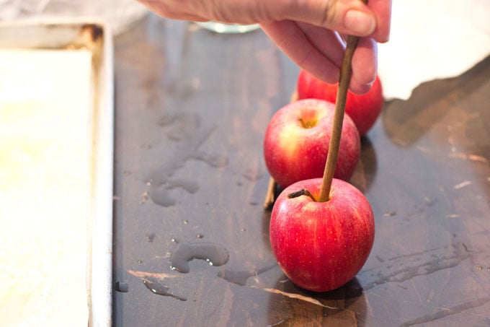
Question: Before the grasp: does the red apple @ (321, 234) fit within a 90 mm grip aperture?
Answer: Yes

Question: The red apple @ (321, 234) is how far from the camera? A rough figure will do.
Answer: 22 in

